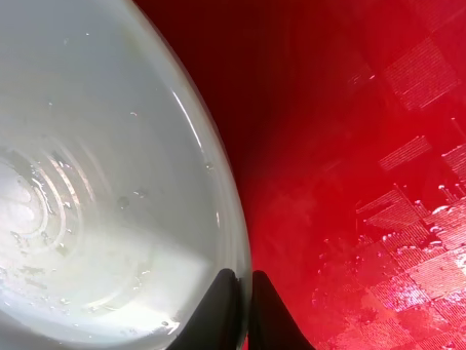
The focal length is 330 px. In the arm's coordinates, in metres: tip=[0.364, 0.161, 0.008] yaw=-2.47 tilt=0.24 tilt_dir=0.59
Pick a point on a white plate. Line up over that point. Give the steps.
White plate: pixel (81, 231)
Going straight down, the gripper lands at: (249, 261)
Offset right in the picture ≈ -0.058 m
Offset up in the picture ≈ 0.004 m
Picture right, in the arm's axes = (cos(yaw), sin(yaw)) = (cos(-2.47), sin(-2.47)) = (-0.783, -0.622)
Picture up, in the arm's axes = (-sin(yaw), cos(yaw)) = (0.622, -0.783)
Move = offset right × picture right + offset up × picture up = -0.058 × (-0.783, -0.622) + 0.004 × (0.622, -0.783) = (0.048, 0.033) m
Target = tip + move = (0.364, 0.161) + (0.048, 0.033) = (0.412, 0.194) m
Distance to move = √(0.048² + 0.033²) = 0.058 m
Already lined up (within 0.02 m)? 0.058 ≥ 0.02, so no
